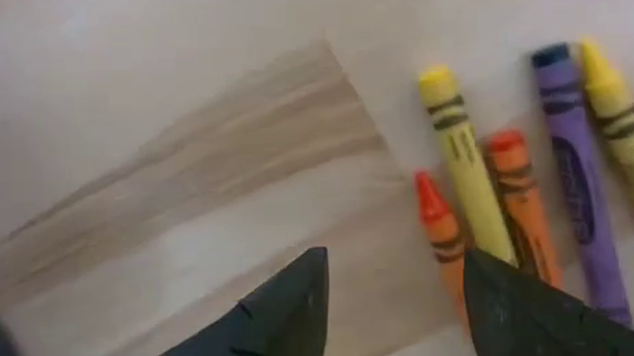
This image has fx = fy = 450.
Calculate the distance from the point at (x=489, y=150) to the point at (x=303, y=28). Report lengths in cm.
5.4 centimetres
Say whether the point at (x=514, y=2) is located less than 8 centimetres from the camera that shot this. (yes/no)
no
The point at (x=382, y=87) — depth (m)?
0.109 metres
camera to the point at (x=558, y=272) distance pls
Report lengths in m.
0.112 metres
